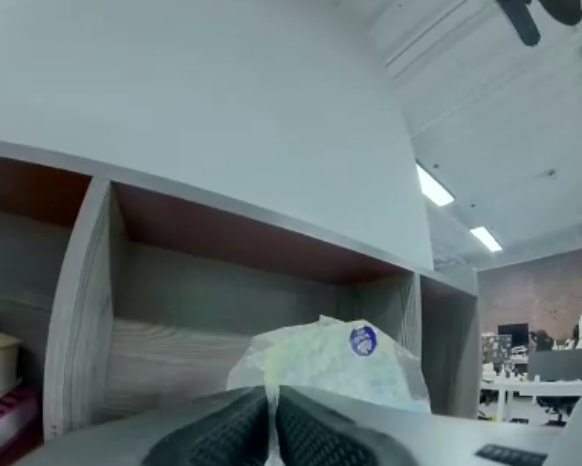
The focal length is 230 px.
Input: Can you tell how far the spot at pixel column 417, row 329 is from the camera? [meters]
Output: 0.230 meters
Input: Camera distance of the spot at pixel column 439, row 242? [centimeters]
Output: 393.5 centimeters
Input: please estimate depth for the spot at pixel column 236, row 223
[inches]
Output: 6.8 inches
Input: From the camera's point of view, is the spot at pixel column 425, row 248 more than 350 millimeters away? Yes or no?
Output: yes
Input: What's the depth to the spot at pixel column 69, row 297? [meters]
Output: 0.087 meters
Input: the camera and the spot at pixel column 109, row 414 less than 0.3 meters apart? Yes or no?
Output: yes
